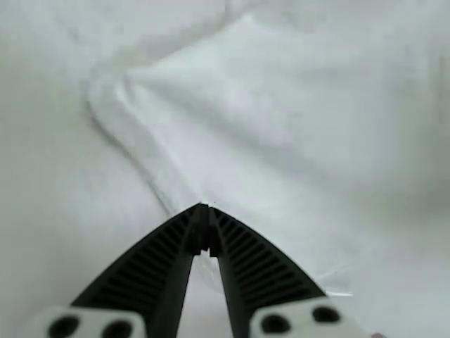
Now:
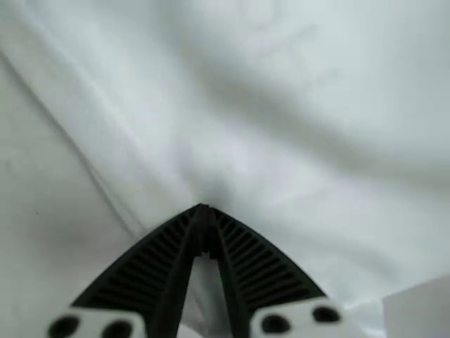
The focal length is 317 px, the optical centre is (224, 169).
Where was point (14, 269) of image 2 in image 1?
[102, 262]
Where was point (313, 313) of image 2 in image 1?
on the gripper
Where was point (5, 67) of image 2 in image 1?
[99, 135]
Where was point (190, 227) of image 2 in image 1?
on the gripper
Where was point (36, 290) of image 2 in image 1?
hidden
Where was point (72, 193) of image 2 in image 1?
[143, 210]
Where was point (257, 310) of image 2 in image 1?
on the gripper
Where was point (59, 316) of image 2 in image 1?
on the gripper
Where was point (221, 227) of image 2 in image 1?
on the gripper
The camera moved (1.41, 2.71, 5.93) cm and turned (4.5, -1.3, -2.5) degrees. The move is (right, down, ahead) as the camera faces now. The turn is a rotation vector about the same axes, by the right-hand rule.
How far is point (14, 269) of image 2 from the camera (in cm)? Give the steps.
Match in image 1: (102, 262)
Lens distortion: small
Corrected for the turn = (102, 262) rotated by (-4.5, 1.3, 2.5) degrees = (103, 283)
Shift in x = 103 − 14 = 89 px
Pixels from centre = 103 − 224 = -121 px
Depth = (focal length × move right − pixels from centre × move ahead) / shift = (317 × 1.41 − (-121) × 5.93) / 89 = (446.97 − (-717.53)) / 89 = 1164.5 / 89 = 13.1 cm
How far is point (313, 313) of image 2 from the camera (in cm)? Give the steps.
Match in image 1: it moves with the camera, so can't triangulate
Depth by eye ≈ 7.7 cm
